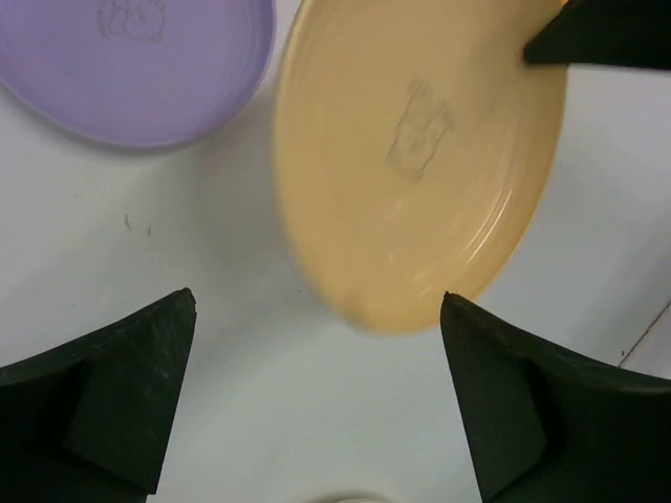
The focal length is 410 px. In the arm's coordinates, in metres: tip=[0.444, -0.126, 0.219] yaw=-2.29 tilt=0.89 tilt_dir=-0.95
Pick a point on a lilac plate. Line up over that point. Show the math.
Lilac plate: pixel (127, 72)
Going straight down, the gripper lands at: (265, 270)
Offset right in the image ≈ -0.100 m
Offset up in the image ≈ 0.149 m
Image right, in the arm's axes = (cos(yaw), sin(yaw)) = (cos(-2.29), sin(-2.29)) = (-0.659, -0.752)
Image up, in the arm's axes = (-sin(yaw), cos(yaw)) = (0.752, -0.659)
Move = offset right * image right + offset up * image up = -0.100 * (-0.659, -0.752) + 0.149 * (0.752, -0.659) = (0.178, -0.023) m
Goal = tip + move = (0.444, -0.126) + (0.178, -0.023) = (0.622, -0.149) m
Distance to move = sqrt(0.178^2 + (-0.023)^2) = 0.179 m
Lined up before the move (within 0.02 m)? 0.179 >= 0.02, so no
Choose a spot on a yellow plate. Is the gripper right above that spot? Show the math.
Yellow plate: pixel (417, 128)
Going straight down, the gripper lands at: (265, 270)
Offset right in the image ≈ 0.062 m
Offset up in the image ≈ 0.080 m
Image right, in the arm's axes = (cos(yaw), sin(yaw)) = (cos(-2.29), sin(-2.29)) = (-0.659, -0.752)
Image up, in the arm's axes = (-sin(yaw), cos(yaw)) = (0.752, -0.659)
Move = offset right * image right + offset up * image up = 0.062 * (-0.659, -0.752) + 0.080 * (0.752, -0.659) = (0.019, -0.099) m
Goal = tip + move = (0.444, -0.126) + (0.019, -0.099) = (0.463, -0.225) m
Distance to move = sqrt(0.019^2 + (-0.099)^2) = 0.101 m
Lined up (within 0.02 m)? 0.101 >= 0.02, so no
